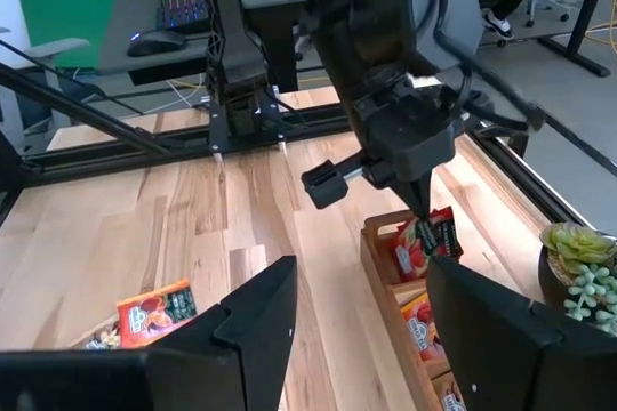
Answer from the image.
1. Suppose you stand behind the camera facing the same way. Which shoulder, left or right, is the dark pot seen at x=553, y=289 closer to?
right
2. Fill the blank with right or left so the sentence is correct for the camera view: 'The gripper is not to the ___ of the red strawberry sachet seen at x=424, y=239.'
right
